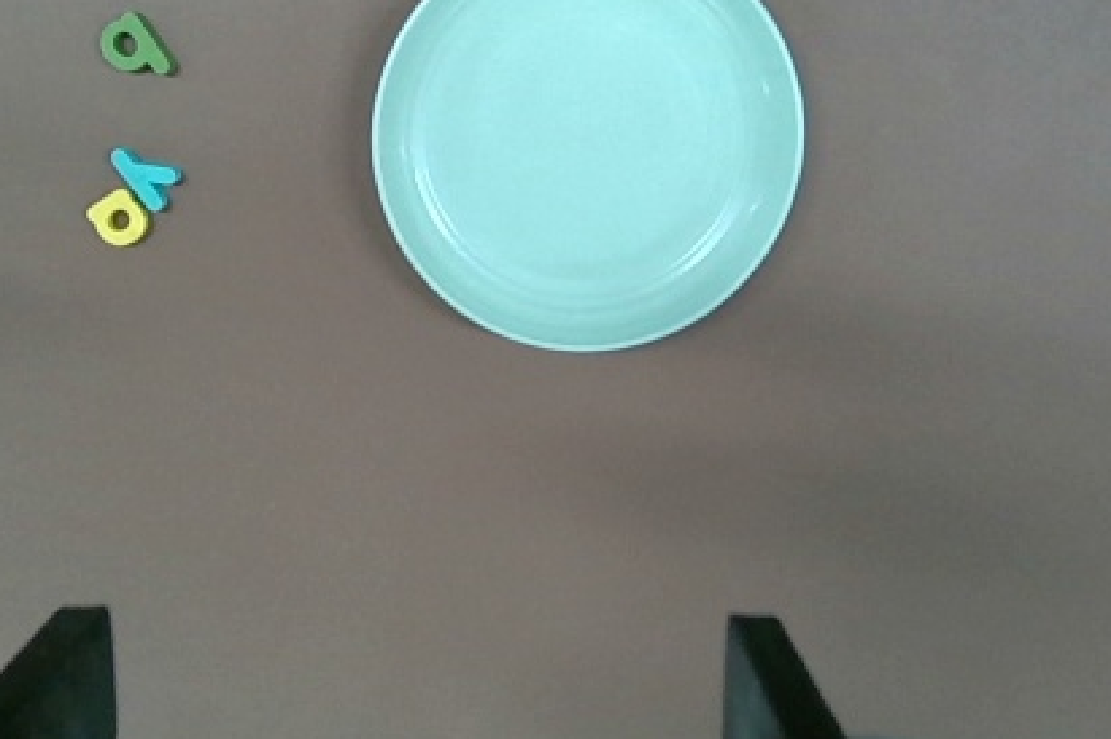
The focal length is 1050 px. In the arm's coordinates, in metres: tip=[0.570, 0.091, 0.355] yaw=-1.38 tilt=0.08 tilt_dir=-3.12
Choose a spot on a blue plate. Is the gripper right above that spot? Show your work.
Blue plate: pixel (589, 117)
Going straight down, the gripper lands at: (477, 243)
Offset right in the picture ≈ 0.055 m
Offset up in the picture ≈ 0.061 m
Picture right, in the arm's axes = (cos(yaw), sin(yaw)) = (cos(-1.38), sin(-1.38)) = (0.190, -0.982)
Picture up, in the arm's axes = (-sin(yaw), cos(yaw)) = (0.982, 0.190)
Move = offset right * picture right + offset up * picture up = 0.055 * (0.190, -0.982) + 0.061 * (0.982, 0.190) = (0.070, -0.042) m
Target = tip + move = (0.570, 0.091) + (0.070, -0.042) = (0.640, 0.049) m
Distance to move = sqrt(0.070^2 + (-0.042)^2) = 0.082 m
Lined up (within 0.02 m)? 0.082 >= 0.02, so no
